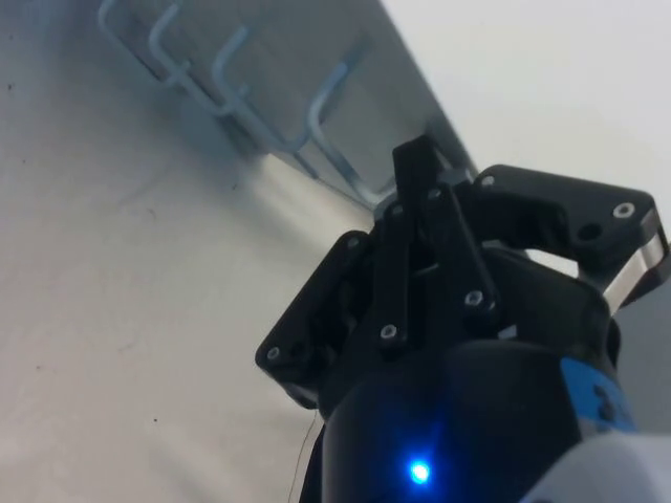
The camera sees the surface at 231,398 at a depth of 70 centimeters.
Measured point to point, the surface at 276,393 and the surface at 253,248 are 20 centimeters apart.
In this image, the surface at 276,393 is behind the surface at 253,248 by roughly 11 centimeters.
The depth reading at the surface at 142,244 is 56 centimeters.
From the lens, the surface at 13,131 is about 46 centimeters away.
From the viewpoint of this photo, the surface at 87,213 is 52 centimeters away.
